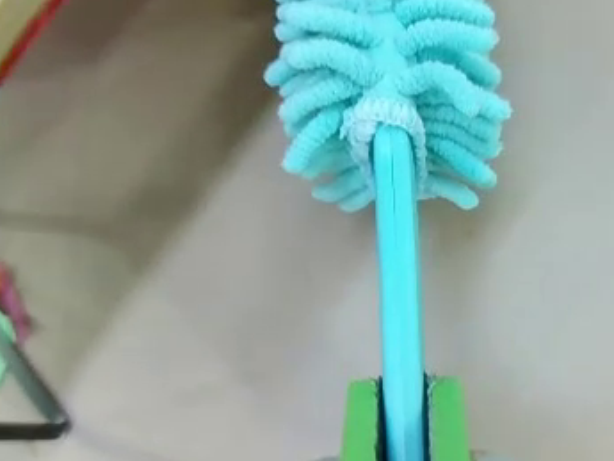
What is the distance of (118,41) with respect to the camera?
0.36m

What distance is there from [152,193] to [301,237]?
0.283 ft

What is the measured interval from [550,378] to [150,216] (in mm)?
201

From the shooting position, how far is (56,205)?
0.34 m

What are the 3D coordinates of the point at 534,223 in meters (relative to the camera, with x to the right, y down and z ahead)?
(0.091, -0.003, 0.249)

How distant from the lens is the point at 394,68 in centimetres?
15.4

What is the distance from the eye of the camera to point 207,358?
0.29 m

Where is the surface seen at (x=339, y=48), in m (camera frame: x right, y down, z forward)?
(0.007, -0.044, 0.154)

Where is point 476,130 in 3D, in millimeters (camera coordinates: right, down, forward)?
(44, -26, 162)

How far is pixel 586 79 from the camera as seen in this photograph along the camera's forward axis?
0.836ft

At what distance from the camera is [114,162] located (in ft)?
1.09

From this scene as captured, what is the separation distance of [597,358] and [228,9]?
0.25 m

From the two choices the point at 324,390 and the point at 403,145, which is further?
the point at 324,390

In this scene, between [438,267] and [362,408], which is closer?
[362,408]

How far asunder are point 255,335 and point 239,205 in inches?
2.39

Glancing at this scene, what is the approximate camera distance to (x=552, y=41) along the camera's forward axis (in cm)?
26.4

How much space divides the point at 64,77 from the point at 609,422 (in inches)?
13.46

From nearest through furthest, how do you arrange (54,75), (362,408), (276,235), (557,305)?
(362,408) → (557,305) → (276,235) → (54,75)

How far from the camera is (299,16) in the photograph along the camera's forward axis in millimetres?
160

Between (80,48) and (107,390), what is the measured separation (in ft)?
0.66

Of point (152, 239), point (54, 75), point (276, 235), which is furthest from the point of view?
point (54, 75)

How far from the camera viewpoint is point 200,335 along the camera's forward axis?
0.29m

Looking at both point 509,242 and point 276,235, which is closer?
point 509,242
